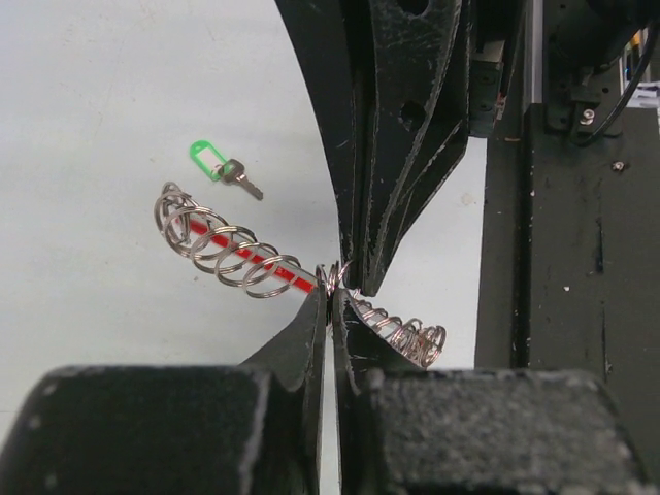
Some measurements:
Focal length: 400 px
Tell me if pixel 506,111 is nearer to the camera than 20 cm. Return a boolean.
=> false
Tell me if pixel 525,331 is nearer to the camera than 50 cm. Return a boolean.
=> true
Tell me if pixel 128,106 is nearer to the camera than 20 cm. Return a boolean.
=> false
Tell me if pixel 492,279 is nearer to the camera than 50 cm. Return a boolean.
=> true
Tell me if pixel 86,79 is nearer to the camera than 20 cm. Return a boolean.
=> false
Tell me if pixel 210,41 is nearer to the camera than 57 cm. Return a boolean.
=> true
